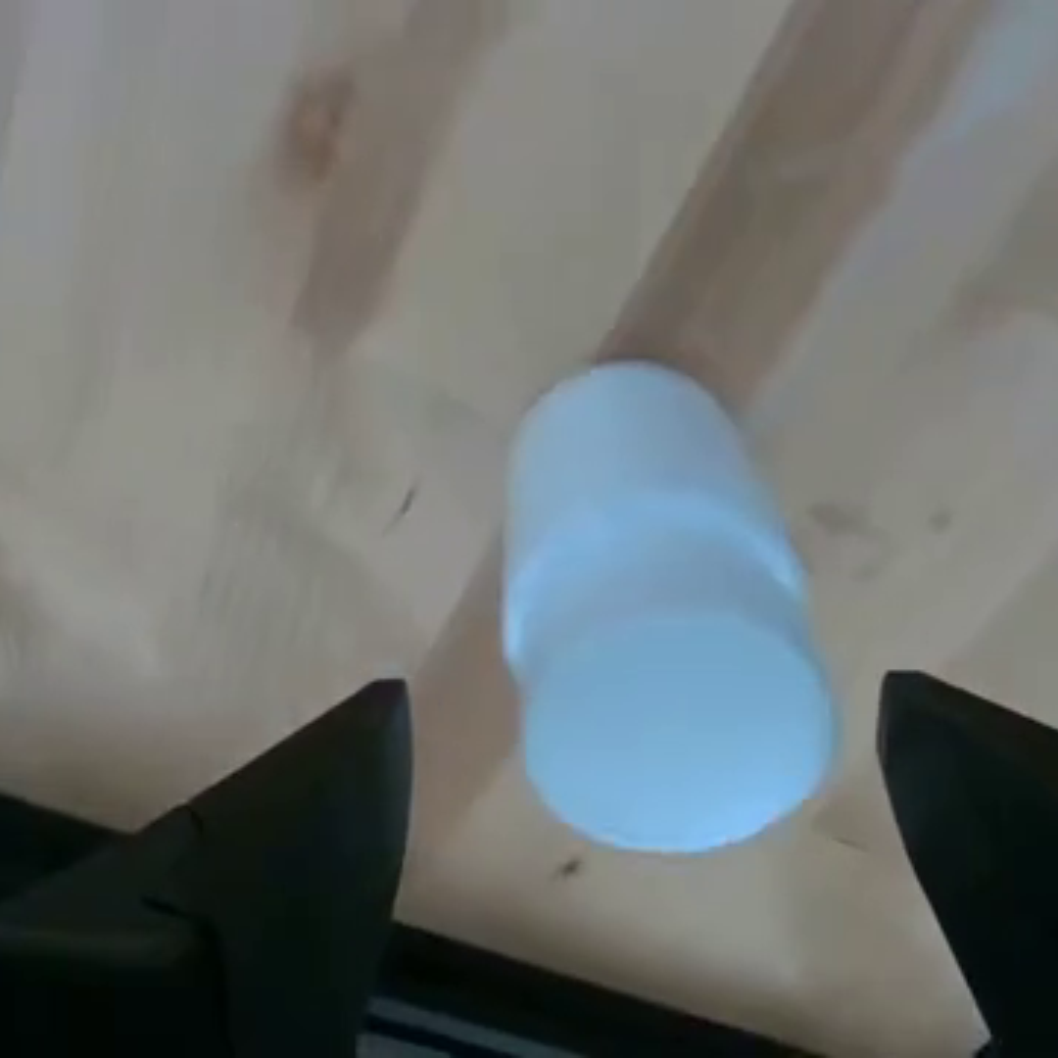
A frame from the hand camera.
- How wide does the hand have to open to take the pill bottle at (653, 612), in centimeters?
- 3.7 cm or so.
